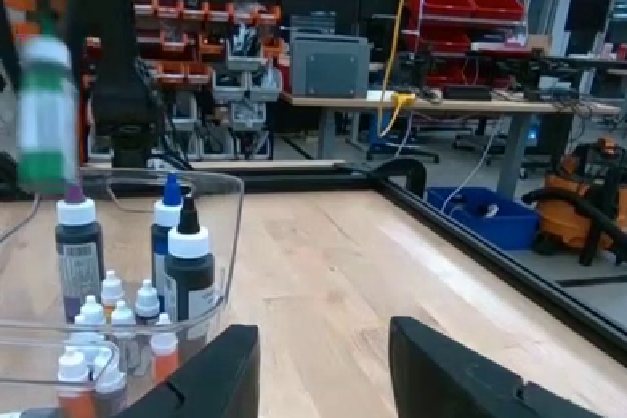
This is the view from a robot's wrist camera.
Tell me how much farther the gripper must advance to line up with the black-topped bottle at x=193, y=295.
21.6 centimeters.
The white cap at x=164, y=340 — depth?
24.2 centimeters.
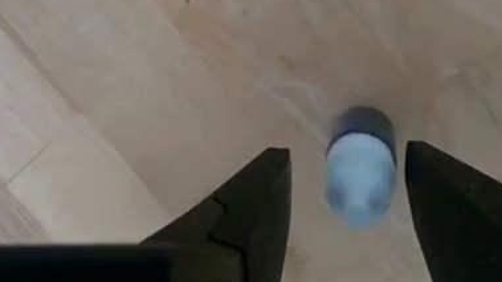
The small blue-capped bottle at x=360, y=152 — depth?
10.2 centimeters.
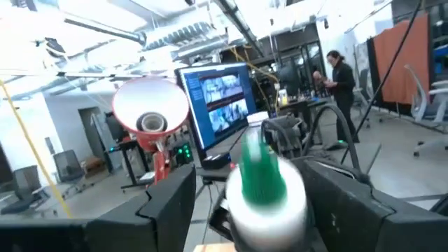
The green cap at x=263, y=181 — depth?
9.1 centimeters.
